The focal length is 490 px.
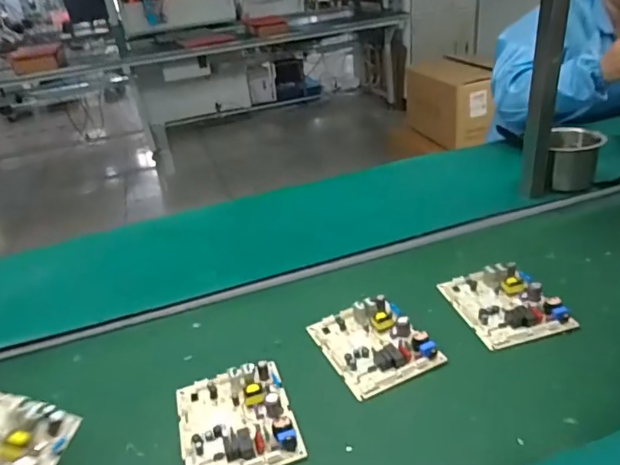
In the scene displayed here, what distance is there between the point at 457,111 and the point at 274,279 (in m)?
1.752

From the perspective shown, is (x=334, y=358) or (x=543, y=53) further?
(x=543, y=53)

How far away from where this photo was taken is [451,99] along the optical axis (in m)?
2.244

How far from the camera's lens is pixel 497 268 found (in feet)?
2.283

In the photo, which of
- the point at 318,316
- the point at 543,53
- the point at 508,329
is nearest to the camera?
the point at 508,329

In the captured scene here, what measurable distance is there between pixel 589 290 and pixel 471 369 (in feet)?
0.783

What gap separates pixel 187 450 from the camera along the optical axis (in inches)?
19.99

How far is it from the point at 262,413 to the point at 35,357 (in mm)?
353

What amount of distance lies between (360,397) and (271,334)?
0.161m

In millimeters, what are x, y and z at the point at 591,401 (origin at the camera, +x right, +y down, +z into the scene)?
(294, 177, 517)

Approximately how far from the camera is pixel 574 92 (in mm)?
1067

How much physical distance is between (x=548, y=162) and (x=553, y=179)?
0.038m

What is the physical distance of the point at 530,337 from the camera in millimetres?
603

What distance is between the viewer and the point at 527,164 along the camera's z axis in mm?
894

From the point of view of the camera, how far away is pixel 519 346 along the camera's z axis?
59.5 cm

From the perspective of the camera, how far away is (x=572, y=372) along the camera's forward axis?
55.5 cm

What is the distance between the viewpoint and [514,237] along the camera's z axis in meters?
0.815

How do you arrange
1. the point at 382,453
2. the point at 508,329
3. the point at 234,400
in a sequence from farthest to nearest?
the point at 508,329 → the point at 234,400 → the point at 382,453

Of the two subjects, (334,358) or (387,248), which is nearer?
(334,358)

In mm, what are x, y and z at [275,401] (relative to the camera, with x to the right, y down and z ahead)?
(-37, 181, 532)

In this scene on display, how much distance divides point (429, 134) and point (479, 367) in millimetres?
1980

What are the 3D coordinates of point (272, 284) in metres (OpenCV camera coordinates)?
(-0.058, 0.081, 0.762)

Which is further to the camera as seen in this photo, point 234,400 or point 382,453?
point 234,400
